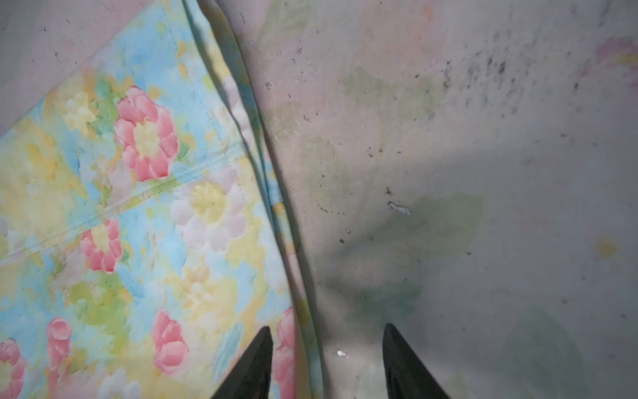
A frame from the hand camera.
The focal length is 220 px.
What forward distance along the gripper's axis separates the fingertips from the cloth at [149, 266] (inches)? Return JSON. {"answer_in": 2.2}
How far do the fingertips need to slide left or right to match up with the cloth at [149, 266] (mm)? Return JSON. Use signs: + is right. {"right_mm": -115}
